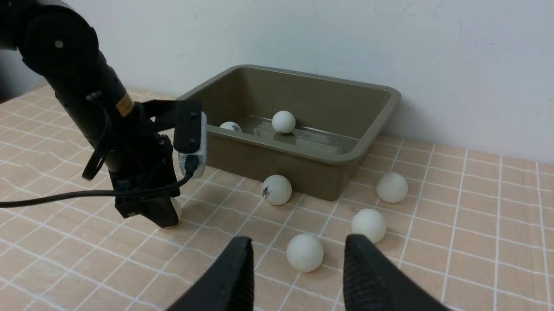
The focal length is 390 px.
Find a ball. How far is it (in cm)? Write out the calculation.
Pixel: (304, 247)
Edge pixels: (304, 233), (304, 272)
Apparent size = 272 - 233 = 39 px
Real size ~ 4.0 cm
Distance from the camera = focal length * real size / apparent size = 390 * 4.0 / 39 = 40.0 cm
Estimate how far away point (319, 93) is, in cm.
65.3
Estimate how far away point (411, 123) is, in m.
0.645
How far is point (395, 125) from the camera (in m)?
0.660
